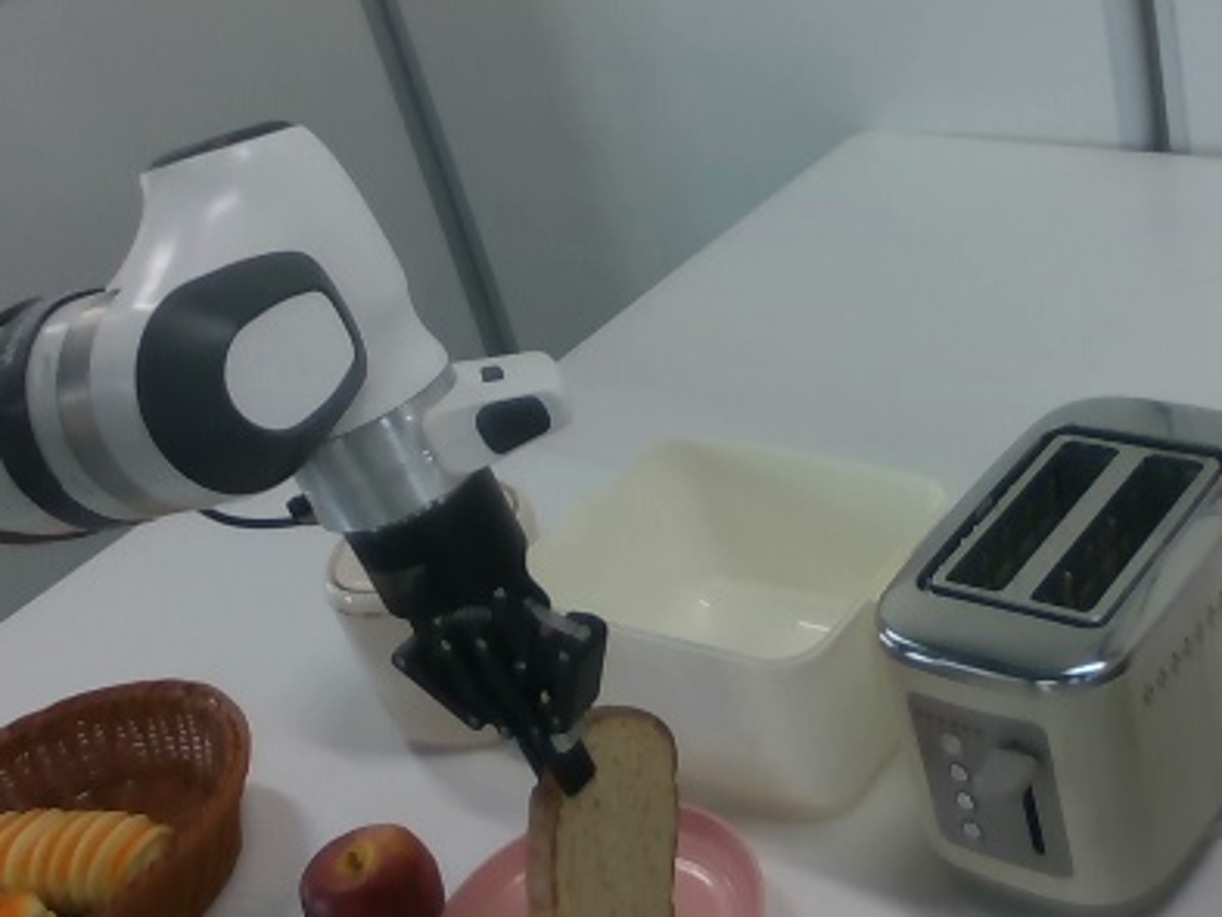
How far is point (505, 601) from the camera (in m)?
0.889
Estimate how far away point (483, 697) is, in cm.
92.9
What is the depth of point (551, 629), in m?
0.893
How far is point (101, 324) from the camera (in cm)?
74.9
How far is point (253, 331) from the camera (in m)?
0.747
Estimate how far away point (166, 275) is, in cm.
75.4
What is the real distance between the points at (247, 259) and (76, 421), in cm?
9.4
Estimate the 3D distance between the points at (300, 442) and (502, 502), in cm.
14.2
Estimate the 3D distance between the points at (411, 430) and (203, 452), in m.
0.119
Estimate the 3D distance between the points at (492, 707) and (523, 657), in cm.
4.7
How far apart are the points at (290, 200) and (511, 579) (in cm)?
20.4
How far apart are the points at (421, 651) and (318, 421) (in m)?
0.208
